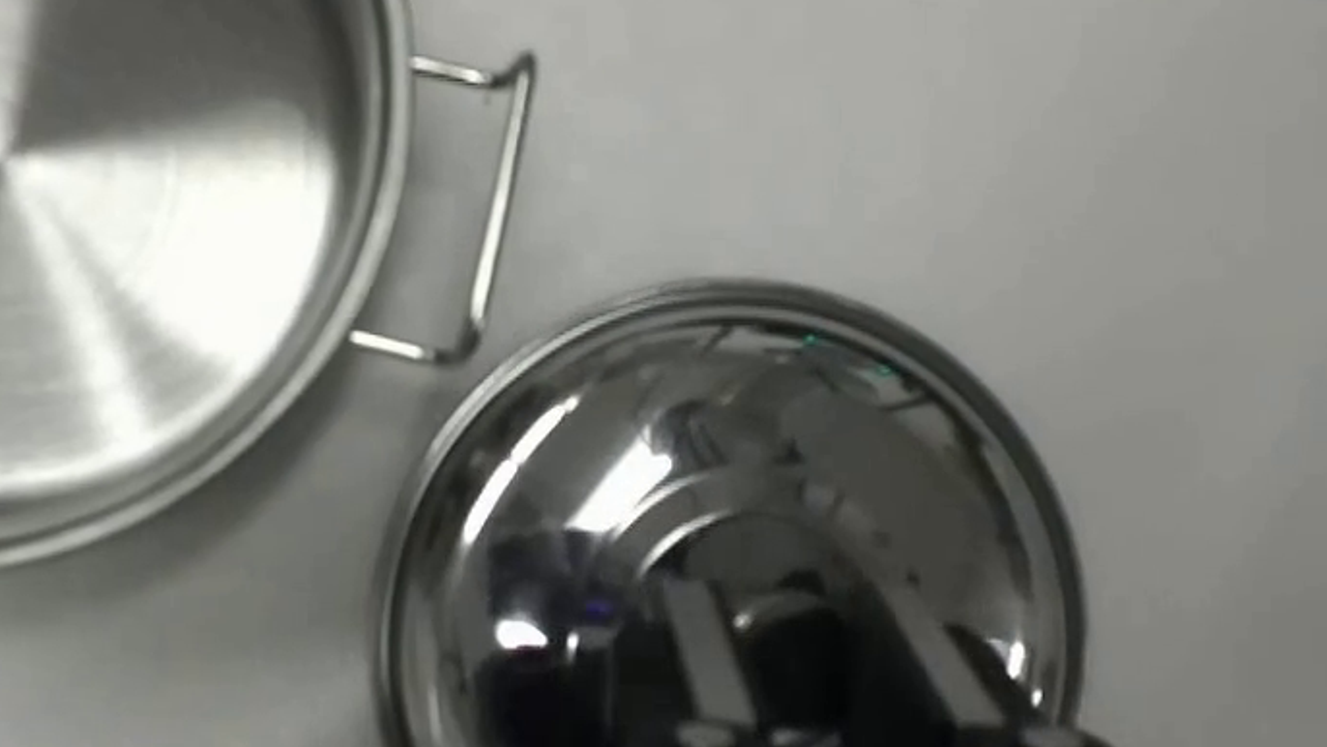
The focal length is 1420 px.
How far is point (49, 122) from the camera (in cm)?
17.9
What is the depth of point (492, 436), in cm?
18.2
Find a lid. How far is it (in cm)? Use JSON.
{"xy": [734, 438], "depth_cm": 18.3}
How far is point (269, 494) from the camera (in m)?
0.18
